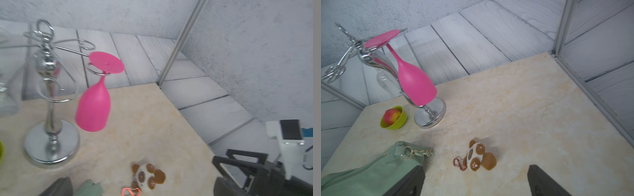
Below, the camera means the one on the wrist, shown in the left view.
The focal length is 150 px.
Query: Need to know if point (170, 4) is further from the camera than point (179, 108). (Y/N)
Result: N
Query: Need to know if point (271, 81) is further from the camera than point (160, 77). (Y/N)
Result: N
Query: Need to know if point (299, 126) is further from the camera than point (273, 89). (Y/N)
Result: N
